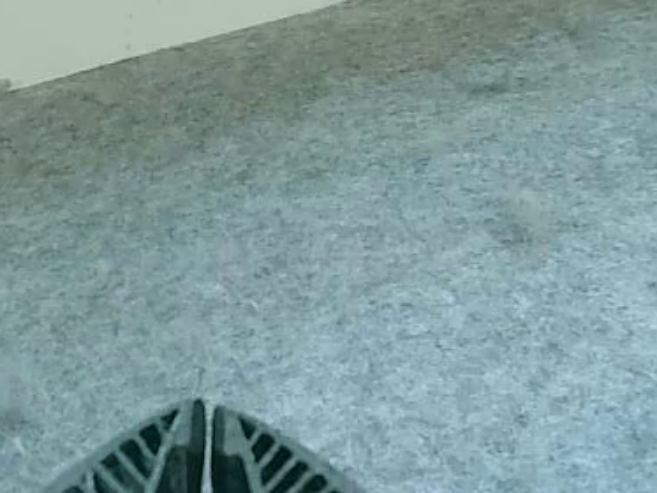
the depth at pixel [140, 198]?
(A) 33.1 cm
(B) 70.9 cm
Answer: (A)
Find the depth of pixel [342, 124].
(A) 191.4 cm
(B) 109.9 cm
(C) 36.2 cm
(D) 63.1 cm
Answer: (C)
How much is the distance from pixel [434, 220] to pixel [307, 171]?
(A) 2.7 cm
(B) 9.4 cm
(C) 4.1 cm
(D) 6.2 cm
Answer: (D)
